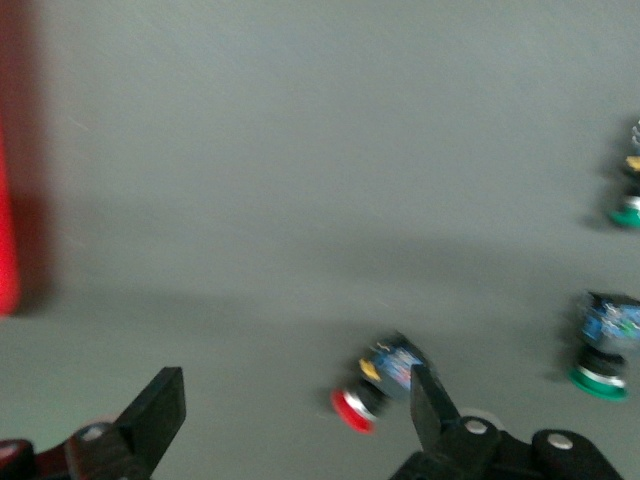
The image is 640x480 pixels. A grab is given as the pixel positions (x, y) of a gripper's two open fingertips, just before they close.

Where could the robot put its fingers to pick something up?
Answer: [[349, 362], [408, 394]]

